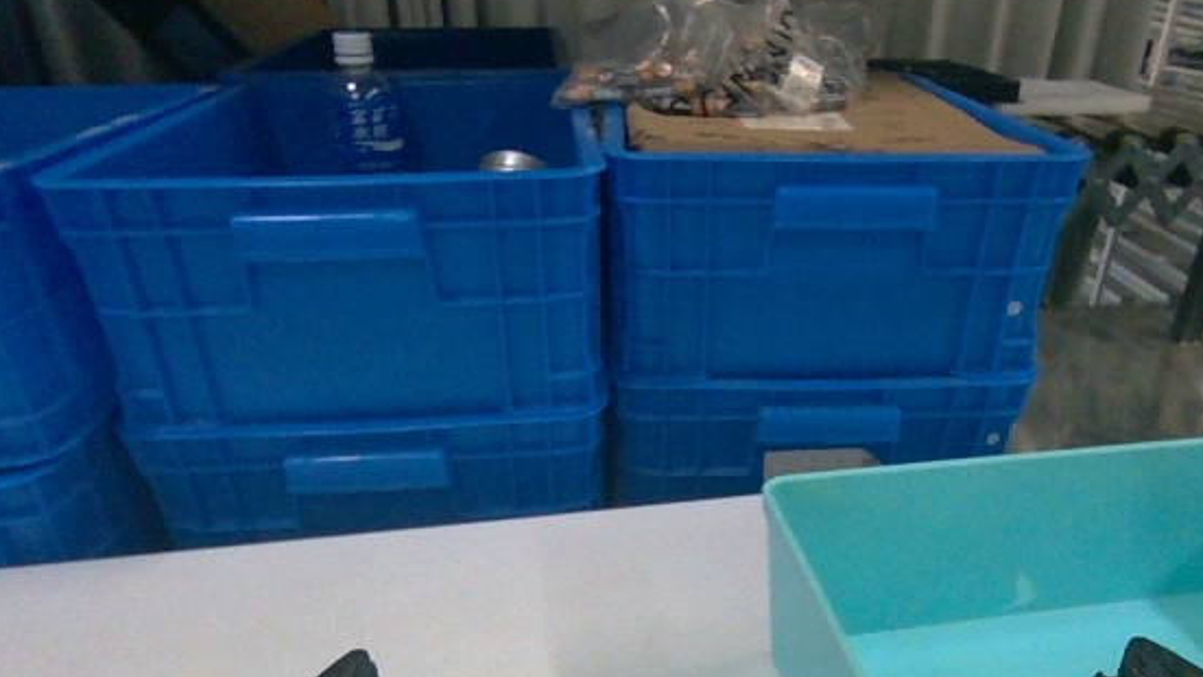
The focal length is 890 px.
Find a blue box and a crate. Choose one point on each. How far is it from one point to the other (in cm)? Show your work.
Blue box: pixel (942, 588), depth ≈ 46.4 cm
Crate: pixel (271, 287), depth ≈ 52.0 cm
Offset across the image ≈ 41.4 cm
Depth offset = 52.0 - 46.4 = 5.6 cm
Distance = √(offset across the image² + depth offset²) = √(41.4² + 5.6²) = 41.8 cm
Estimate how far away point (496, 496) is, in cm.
61.5
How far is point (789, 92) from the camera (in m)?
0.74
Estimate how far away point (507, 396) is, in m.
0.58
